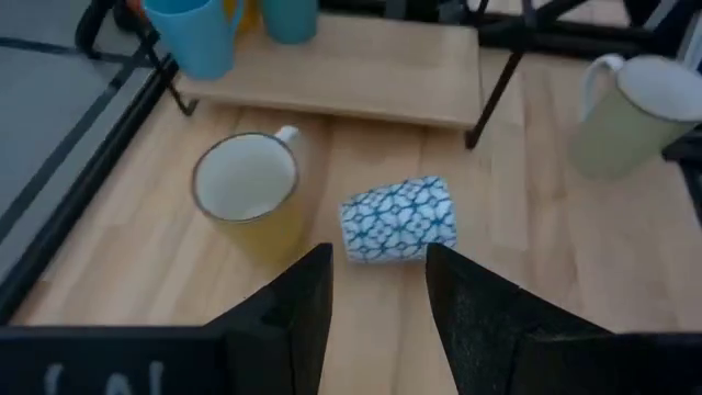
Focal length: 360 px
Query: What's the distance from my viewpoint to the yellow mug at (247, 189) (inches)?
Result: 12.4 inches
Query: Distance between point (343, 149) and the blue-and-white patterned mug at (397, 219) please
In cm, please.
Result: 17.3 centimetres
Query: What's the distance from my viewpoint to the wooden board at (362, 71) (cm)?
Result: 48.6 centimetres
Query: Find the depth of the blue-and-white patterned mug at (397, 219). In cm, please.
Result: 33.1 centimetres
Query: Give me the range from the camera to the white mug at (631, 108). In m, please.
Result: 0.362 metres
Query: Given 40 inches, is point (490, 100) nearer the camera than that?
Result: Yes
